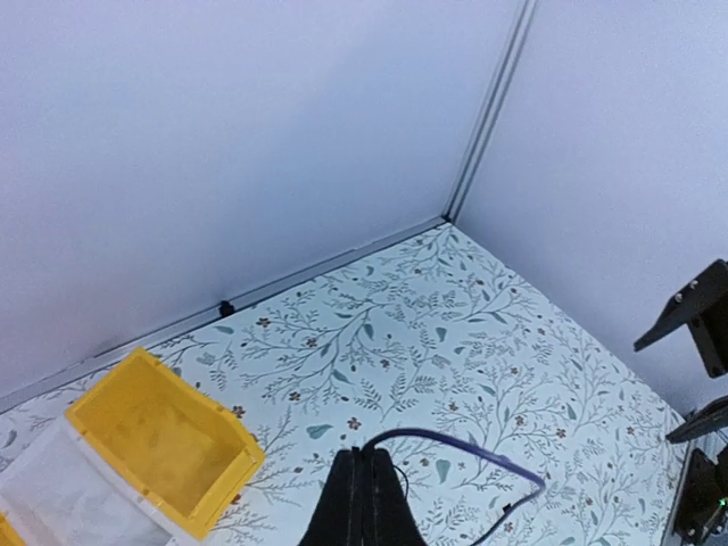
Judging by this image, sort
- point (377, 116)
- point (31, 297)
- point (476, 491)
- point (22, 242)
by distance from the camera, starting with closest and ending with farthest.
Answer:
point (22, 242) → point (31, 297) → point (476, 491) → point (377, 116)

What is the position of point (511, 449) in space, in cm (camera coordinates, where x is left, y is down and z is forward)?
(-20.4, 24.6, 45.9)

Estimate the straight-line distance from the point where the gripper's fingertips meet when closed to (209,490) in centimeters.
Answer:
30.9

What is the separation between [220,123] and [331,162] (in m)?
0.197

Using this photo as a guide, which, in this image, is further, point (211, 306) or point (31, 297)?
point (211, 306)

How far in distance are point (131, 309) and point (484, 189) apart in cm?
72.8

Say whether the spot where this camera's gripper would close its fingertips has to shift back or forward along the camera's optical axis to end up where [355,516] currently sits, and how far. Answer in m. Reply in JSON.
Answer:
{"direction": "back", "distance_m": 0.025}

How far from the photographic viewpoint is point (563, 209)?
0.703 meters

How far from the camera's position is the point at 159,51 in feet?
0.943

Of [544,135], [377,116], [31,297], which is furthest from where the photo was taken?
[544,135]

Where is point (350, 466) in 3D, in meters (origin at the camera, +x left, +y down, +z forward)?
(0.002, 0.045, 0.081)

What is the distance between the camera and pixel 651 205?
0.563 metres

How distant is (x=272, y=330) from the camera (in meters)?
0.534

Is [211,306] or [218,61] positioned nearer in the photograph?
[218,61]

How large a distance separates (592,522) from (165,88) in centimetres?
72.6

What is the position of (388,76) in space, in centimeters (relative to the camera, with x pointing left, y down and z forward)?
(-4.0, -27.2, 50.6)

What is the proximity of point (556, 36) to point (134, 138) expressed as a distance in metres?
0.716

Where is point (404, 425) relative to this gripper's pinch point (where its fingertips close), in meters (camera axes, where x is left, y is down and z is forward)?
(-0.056, 0.149, 0.370)

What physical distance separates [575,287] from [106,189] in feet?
2.706

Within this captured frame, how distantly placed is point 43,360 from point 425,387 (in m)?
0.522

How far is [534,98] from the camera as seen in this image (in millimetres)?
664

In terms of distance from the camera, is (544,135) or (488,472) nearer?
(488,472)

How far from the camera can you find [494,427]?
0.484 metres

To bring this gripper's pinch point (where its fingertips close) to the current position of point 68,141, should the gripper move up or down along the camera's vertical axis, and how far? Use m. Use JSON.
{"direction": "up", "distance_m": 0.168}

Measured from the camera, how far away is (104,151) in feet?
1.012

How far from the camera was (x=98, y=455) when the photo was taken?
274 millimetres

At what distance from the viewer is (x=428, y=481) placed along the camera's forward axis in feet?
1.343
